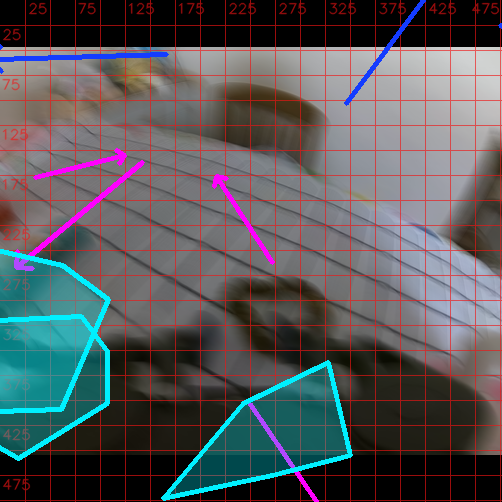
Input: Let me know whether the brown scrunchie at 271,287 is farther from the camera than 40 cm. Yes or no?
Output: No
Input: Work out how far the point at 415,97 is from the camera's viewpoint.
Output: The point at 415,97 sits 63.6 cm from the camera.
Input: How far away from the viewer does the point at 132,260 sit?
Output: The camera is separated from the point at 132,260 by 19.8 cm.
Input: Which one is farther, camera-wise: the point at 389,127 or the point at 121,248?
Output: Between the point at 389,127 and the point at 121,248, the one lying at greater depth is the point at 389,127.
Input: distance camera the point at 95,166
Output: The point at 95,166 appears at a camera distance of 31.5 cm.
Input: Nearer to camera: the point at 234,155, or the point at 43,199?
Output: Between the point at 234,155 and the point at 43,199, the one closer to the camera is the point at 43,199.
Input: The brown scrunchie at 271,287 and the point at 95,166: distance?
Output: Straight-line distance, the brown scrunchie at 271,287 to the point at 95,166: 32.7 cm.
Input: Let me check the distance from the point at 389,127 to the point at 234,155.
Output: The point at 389,127 and the point at 234,155 sit about 76.1 cm from each other.
